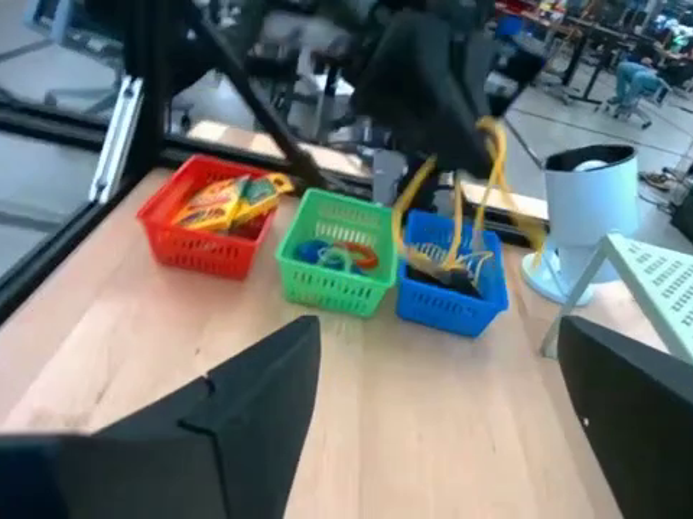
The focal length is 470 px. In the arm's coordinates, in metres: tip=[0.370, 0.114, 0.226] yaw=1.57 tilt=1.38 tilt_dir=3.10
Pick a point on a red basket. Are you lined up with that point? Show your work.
Red basket: at (212, 221)
Where the gripper would land if lowered vertically: below the picture
Gap right in the picture ≈ -0.160 m
Gap up in the picture ≈ 0.334 m
Picture right, in the arm's axes = (cos(yaw), sin(yaw)) = (cos(1.57), sin(1.57)) = (0.001, 1.000)
Picture up, in the arm's axes = (-sin(yaw), cos(yaw)) = (-1.000, 0.001)
Move = gap right × picture right + gap up × picture up = -0.160 × (0.001, 1.000) + 0.334 × (-1.000, 0.001) = (-0.334, -0.160) m
Goal = tip + move = (0.370, 0.114) + (-0.334, -0.160) = (0.036, -0.046) m
Length of the move = √((-0.334)² + (-0.160)²) = 0.370 m
Lined up (within 0.02 m)? 0.370 ≥ 0.02, so no
